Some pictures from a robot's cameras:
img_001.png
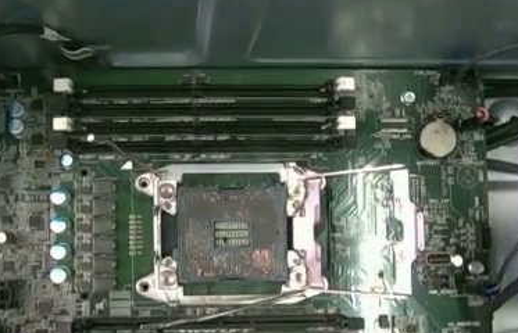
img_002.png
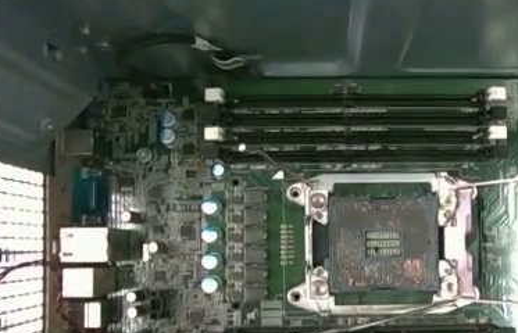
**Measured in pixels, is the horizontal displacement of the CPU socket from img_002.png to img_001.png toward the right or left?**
left

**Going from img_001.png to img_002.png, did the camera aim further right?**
no

